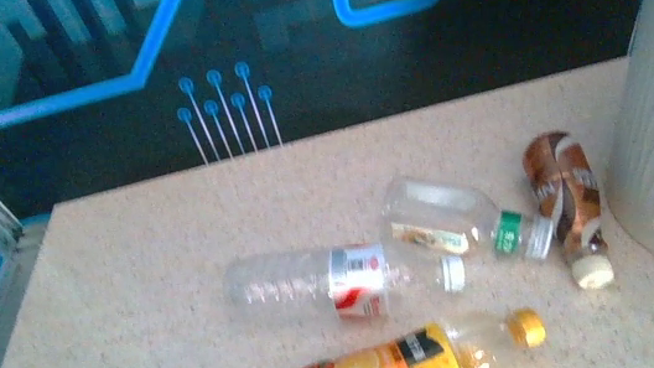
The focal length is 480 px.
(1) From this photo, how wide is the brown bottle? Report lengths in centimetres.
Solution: 4.7 cm.
